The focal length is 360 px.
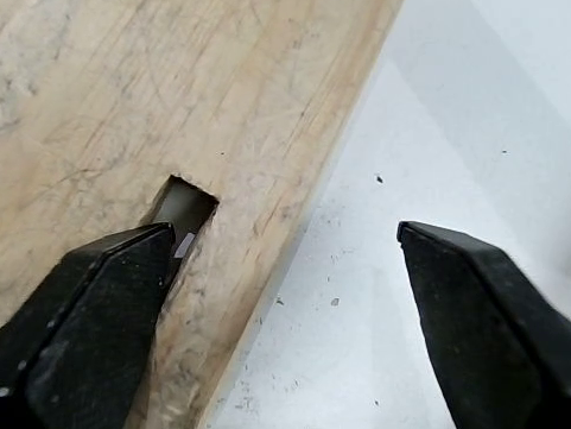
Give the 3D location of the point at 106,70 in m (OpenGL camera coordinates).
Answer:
(-0.053, 0.043, -0.107)

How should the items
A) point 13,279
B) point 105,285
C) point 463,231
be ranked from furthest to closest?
point 463,231 > point 13,279 > point 105,285

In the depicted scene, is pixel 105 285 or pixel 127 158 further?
pixel 127 158

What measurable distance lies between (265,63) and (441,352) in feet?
0.29

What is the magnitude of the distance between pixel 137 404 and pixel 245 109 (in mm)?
80

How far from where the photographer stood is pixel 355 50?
0.355ft

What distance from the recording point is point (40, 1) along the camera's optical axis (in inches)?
4.17

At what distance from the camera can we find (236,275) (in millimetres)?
94

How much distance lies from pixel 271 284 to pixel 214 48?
0.07m

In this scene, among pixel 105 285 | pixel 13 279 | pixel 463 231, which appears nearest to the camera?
pixel 105 285

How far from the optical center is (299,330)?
10.6cm

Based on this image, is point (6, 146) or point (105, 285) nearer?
point (105, 285)

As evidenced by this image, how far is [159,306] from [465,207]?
9.7 cm

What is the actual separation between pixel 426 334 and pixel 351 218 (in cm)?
4.1

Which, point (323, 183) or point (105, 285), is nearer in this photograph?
point (105, 285)

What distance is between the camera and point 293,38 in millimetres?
108

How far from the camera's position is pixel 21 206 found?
0.317ft

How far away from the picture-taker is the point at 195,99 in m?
0.11

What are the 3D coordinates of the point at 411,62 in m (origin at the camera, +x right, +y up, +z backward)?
(0.043, 0.052, -0.123)

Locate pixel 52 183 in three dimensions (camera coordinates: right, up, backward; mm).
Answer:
(-63, 8, -99)

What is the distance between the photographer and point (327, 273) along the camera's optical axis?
0.360 feet

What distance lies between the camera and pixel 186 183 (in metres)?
0.10
